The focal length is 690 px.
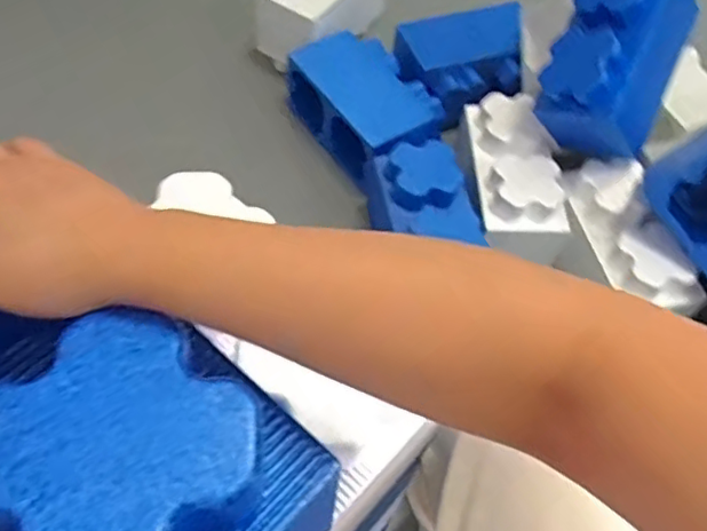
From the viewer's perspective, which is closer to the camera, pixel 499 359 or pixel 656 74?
pixel 499 359

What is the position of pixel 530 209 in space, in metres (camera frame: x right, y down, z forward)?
(0.301, -0.095, 1.181)

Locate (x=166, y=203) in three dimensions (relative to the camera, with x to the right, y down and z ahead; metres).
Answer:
(-0.150, -0.050, 0.556)

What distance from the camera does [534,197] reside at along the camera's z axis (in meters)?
1.18

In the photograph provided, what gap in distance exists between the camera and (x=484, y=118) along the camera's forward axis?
50.66 inches

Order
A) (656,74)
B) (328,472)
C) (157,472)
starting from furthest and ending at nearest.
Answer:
(656,74), (328,472), (157,472)

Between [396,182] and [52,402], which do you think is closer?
[52,402]

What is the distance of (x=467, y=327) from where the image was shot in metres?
0.29

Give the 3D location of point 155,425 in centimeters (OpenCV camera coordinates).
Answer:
(-8.8, 7.1, 30.8)

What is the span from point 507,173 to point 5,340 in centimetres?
99.1

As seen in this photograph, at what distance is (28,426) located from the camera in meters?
0.30

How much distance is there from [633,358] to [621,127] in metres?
0.96

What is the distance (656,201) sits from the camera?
1.11m

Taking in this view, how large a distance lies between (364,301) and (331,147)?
3.705ft

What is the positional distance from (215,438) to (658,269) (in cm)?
99.3

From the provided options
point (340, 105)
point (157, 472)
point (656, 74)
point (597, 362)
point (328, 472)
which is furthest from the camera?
point (340, 105)

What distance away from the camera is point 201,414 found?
0.31m

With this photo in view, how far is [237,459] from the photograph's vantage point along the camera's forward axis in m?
0.30

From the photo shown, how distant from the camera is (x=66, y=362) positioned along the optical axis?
12.66 inches

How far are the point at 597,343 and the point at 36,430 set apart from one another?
240mm

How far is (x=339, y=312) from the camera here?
311 millimetres

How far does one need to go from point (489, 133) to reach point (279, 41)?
490 millimetres

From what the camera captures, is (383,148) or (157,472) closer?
(157,472)
